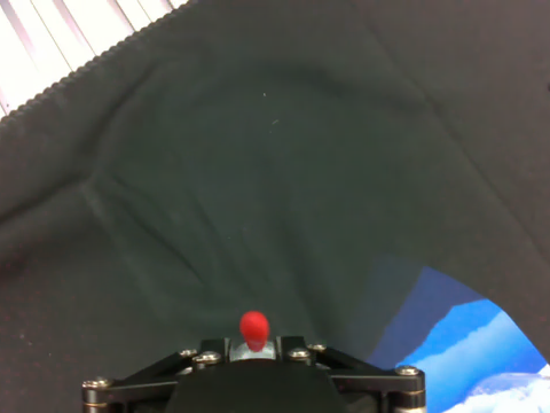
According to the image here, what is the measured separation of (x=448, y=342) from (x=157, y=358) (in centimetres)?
21.6

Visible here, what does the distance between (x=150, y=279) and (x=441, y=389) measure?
230 millimetres

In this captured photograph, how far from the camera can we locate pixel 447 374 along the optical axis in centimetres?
38.6

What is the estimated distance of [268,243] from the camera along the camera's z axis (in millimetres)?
401

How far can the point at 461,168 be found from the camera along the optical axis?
43.2cm

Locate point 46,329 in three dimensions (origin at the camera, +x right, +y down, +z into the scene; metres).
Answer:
(-0.166, 0.090, 0.371)

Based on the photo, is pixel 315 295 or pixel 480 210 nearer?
pixel 315 295

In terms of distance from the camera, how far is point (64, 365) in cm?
36.6

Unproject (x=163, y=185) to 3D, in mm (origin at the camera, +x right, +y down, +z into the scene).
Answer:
(-88, -17, 406)

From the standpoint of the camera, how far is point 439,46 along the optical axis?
46.1 centimetres

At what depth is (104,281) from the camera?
38.3 cm

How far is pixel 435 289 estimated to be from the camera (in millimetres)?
403

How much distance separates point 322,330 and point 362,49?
0.792 ft

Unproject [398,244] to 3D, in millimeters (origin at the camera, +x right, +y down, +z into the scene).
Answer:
(97, 30, 410)

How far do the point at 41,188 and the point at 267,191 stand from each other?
17.5 cm

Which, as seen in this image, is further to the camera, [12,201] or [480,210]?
[480,210]

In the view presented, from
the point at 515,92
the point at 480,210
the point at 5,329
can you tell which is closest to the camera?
the point at 5,329

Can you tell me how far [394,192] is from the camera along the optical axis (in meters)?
0.422

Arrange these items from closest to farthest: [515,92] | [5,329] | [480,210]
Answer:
[5,329]
[480,210]
[515,92]

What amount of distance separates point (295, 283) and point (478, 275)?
14.3 cm

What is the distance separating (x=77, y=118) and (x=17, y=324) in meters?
0.165

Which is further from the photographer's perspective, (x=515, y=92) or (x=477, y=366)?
(x=515, y=92)

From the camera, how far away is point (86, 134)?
0.412 meters
